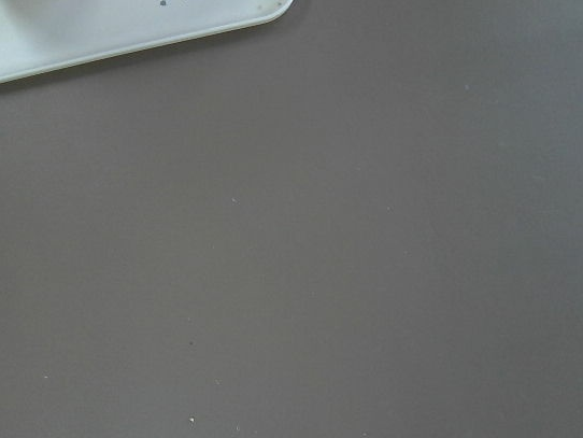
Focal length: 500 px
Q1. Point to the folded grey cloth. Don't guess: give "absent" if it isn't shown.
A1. absent

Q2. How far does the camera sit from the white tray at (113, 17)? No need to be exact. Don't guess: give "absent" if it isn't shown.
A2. ~42 centimeters

